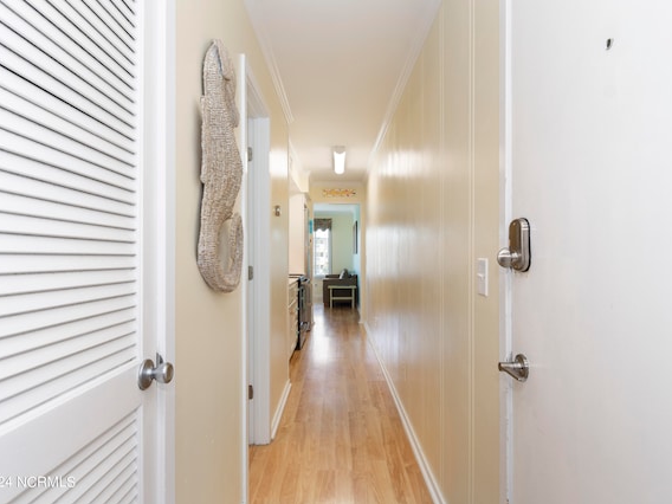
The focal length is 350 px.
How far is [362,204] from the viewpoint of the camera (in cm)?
622

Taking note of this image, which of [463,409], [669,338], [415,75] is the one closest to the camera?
[669,338]

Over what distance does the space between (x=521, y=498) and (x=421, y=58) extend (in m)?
2.08

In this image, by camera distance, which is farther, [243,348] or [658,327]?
[243,348]

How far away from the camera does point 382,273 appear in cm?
398

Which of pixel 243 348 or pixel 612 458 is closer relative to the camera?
pixel 612 458

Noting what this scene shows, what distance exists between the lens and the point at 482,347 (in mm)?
1160

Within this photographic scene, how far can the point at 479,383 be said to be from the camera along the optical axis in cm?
118

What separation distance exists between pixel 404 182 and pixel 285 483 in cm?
205

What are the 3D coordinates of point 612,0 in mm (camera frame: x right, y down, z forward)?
(474, -431, 590)

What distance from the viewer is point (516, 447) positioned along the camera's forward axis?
3.04 feet

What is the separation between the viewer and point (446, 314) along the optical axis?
5.11 ft

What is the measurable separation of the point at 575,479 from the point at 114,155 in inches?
44.3

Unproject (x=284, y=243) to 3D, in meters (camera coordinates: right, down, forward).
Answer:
(-0.42, -0.07, 2.91)

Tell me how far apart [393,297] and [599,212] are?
8.52 ft

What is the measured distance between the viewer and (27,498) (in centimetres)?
52

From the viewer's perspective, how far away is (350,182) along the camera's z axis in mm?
6262

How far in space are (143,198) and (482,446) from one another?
1.26 metres

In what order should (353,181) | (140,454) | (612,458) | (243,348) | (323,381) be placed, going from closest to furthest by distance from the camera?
(612,458), (140,454), (243,348), (323,381), (353,181)

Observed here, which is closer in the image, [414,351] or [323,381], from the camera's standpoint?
[414,351]

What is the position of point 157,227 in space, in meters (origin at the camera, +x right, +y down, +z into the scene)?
(-0.44, -0.06, 0.89)

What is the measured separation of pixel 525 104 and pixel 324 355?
382 cm

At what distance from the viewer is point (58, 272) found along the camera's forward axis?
0.59 meters
